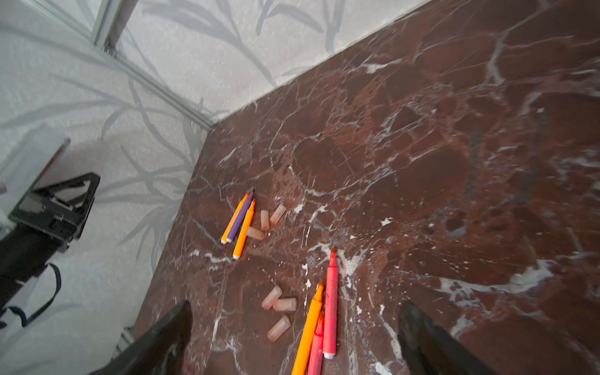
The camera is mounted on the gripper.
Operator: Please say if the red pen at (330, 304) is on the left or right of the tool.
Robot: right
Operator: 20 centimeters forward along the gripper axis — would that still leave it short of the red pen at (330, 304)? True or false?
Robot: False
